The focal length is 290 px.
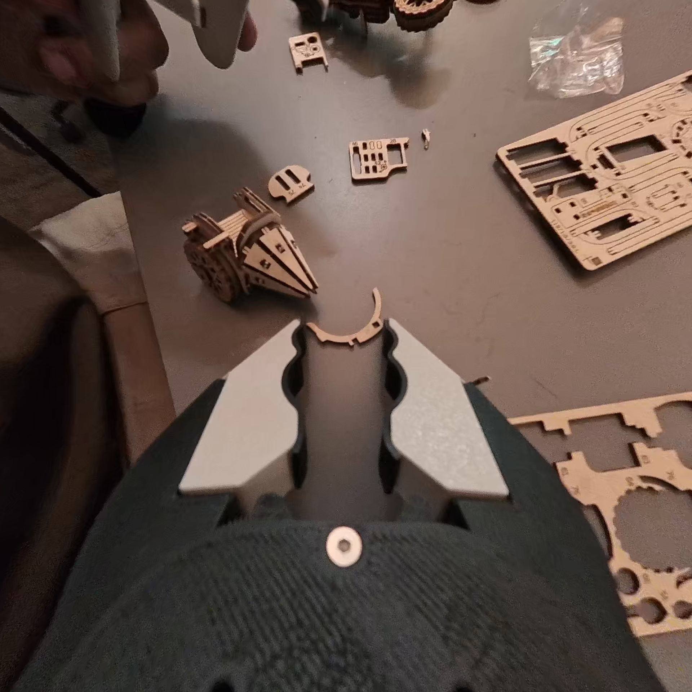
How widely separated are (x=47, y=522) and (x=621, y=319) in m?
0.329

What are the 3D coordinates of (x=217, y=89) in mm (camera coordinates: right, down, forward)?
(-89, -177, 200)

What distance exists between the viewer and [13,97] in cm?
116.3

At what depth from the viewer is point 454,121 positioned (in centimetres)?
18.8

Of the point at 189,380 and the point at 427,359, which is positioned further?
the point at 189,380

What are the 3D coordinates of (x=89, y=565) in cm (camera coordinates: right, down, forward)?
(-4.5, 3.8, 5.1)

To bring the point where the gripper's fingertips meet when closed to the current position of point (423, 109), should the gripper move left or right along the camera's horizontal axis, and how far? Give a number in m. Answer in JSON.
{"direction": "right", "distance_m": 0.051}

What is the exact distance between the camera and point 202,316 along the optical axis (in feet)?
0.526

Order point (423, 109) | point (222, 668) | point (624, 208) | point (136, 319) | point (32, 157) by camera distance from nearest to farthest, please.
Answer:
point (222, 668) < point (624, 208) < point (423, 109) < point (136, 319) < point (32, 157)

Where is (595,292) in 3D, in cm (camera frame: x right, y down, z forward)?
(13.5, -2.9, 15.7)

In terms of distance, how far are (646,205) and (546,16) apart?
165 millimetres

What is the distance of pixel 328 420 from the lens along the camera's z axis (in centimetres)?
14.5

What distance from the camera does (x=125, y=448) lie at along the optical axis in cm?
20.1

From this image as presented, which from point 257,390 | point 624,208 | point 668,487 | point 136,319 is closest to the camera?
point 257,390

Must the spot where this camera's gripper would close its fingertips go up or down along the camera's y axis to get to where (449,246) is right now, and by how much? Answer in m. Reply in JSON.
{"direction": "up", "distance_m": 0.043}

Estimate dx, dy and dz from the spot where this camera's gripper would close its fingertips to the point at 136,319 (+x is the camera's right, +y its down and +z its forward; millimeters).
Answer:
(-168, -7, 81)

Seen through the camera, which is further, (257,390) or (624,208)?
(624,208)

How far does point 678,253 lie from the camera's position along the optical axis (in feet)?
0.527

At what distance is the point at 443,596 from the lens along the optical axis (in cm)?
4.4

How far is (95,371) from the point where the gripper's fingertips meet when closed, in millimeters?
177

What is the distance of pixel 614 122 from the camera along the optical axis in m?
0.179

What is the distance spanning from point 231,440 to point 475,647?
0.060 m

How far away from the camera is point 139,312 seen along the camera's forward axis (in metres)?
0.237

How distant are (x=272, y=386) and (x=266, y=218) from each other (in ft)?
0.277

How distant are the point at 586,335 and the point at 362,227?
134 millimetres

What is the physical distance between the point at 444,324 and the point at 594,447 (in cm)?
9.0

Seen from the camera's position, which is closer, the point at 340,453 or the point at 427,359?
the point at 427,359
